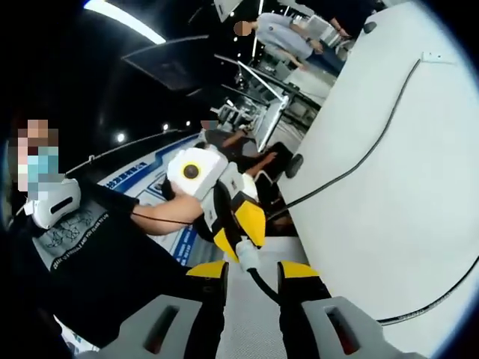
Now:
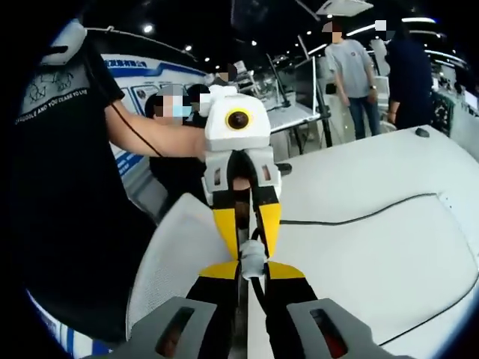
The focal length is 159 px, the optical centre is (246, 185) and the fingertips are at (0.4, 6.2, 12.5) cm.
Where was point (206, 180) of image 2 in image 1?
[206, 221]
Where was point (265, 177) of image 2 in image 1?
[234, 189]
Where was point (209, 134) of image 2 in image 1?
[189, 192]
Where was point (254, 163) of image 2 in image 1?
[226, 184]
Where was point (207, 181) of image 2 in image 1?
[207, 221]
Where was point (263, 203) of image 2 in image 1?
[236, 209]
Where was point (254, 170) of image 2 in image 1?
[227, 190]
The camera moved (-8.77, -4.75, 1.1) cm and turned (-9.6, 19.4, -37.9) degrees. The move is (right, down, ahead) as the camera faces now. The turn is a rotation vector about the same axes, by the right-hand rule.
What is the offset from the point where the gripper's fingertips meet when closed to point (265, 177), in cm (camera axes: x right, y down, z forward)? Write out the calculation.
Same point in image 1: (234, 189)
Lens distortion: small
Without the rotation = (234, 189) rotated by (9.6, -19.4, 37.9) degrees = (189, 135)
Parallax in x = 189 − 265 = -76 px
Pixels from centre = 189 − 246 = -57 px
Depth = (focal length × move right − pixels from centre × move ahead) ÷ parallax = (159 × (-8.77) − (-57) × 1.1) ÷ (-76) = (-1394.43 − (-62.7)) ÷ (-76) = -1331.73 ÷ (-76) = 17.5 cm
Right of the camera = (x − centre x) × depth ÷ focal length = (265 − 246) × 17.5 ÷ 159 = 2.1 cm
Down from the camera = (y − centre y) × depth ÷ focal length = (177 − 185) × 17.5 ÷ 159 = -0.9 cm
Offset = (right, down, depth) − fingertips = (2.1, -0.9, 17.5) − (0.4, 6.2, 12.5) = (1.7, -7.1, 5.0) cm
If I closed now, would that point be between the fingertips? no
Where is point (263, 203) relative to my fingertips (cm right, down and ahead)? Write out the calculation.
Same point in image 1: (236, 209)
Lens distortion: small
Without the rotation = (236, 209) rotated by (9.6, -19.4, 37.9) degrees = (177, 154)
Parallax in x = 177 − 263 = -86 px
Pixels from centre = 177 − 246 = -69 px
Depth = (focal length × move right − pixels from centre × move ahead) ÷ parallax = (159 × (-8.77) − (-69) × 1.1) ÷ (-86) = (-1394.43 − (-75.9)) ÷ (-86) = -1318.53 ÷ (-86) = 15.3 cm
Right of the camera = (x − centre x) × depth ÷ focal length = (263 − 246) × 15.3 ÷ 159 = 1.6 cm
Down from the camera = (y − centre y) × depth ÷ focal length = (203 − 185) × 15.3 ÷ 159 = 1.7 cm
Offset = (right, down, depth) − fingertips = (1.6, 1.7, 15.3) − (0.4, 6.2, 12.5) = (1.2, -4.5, 2.8) cm
If I closed now, would that point be between the fingertips? no
